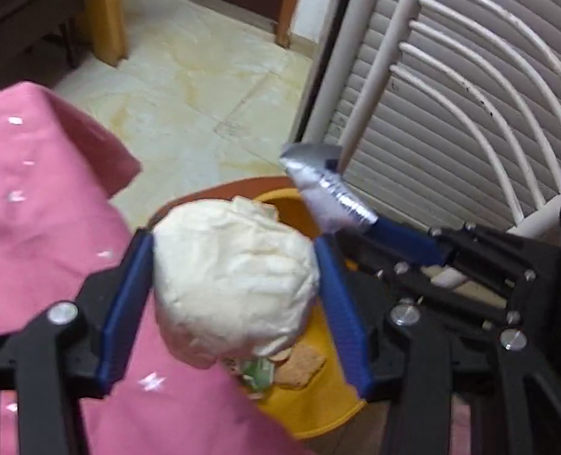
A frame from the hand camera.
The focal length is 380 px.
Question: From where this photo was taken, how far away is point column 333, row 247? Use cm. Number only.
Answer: 11.5

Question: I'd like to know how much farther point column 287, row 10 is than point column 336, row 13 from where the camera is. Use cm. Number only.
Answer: 68.4

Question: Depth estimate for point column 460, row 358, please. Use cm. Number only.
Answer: 7.6

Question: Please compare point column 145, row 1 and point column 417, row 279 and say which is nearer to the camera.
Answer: point column 417, row 279

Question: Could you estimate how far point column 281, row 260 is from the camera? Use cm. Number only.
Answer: 11.1

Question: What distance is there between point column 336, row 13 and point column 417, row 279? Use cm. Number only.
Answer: 71.4

